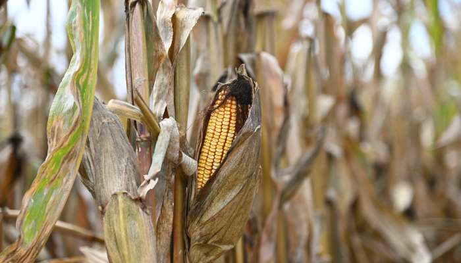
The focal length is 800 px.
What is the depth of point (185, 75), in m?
0.924
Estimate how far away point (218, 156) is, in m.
0.905
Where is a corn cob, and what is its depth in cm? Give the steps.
Pixel: (223, 127)
Opposite edges: (197, 189), (242, 77)
Span in pixels = √((242 − 197)² + (189 − 77)²) = 121 px
Actual span ≈ 13.5 cm
Distance from the camera = focal length × actual span / span in pixels = 800 × 13.5 / 121 = 89.3 cm
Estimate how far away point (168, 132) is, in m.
0.850
